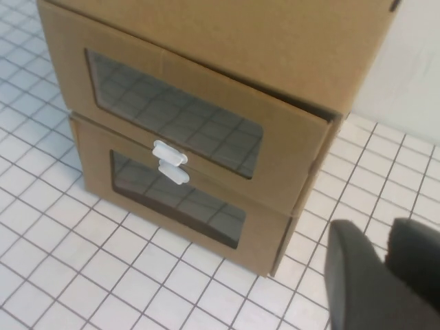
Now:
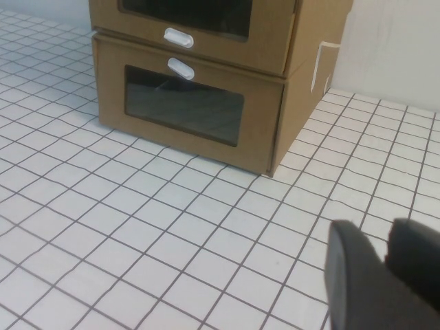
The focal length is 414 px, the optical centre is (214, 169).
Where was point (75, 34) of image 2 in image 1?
hidden
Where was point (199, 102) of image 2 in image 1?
[195, 202]
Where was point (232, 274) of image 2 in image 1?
out of view
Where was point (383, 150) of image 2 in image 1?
hidden
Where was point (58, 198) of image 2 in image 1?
[43, 316]
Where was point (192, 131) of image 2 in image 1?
[187, 221]
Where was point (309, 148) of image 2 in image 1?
[317, 225]
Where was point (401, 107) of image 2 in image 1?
[428, 149]
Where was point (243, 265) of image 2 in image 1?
out of view
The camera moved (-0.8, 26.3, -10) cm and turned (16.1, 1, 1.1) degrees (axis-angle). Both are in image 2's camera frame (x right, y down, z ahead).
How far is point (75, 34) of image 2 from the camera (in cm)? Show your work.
Match in image 1: hidden, so can't triangulate
Depth by eye ~ 100.3 cm
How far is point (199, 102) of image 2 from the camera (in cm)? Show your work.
Match in image 1: (195, 202)
Lens distortion: small
Without the rotation = (195, 202) rotated by (-16.1, -1, -1.1) degrees = (188, 326)
Disparity in y = 326 - 102 = 224 px
Pixels from centre = 326 - 169 = 157 px
Depth = (focal length * move down - pixels from centre * move ahead) / disparity = (414 * 26.3 - 157 * (-10)) / 224 = (10888.2 - (-1570)) / 224 = 12458.2 / 224 = 55.6 cm
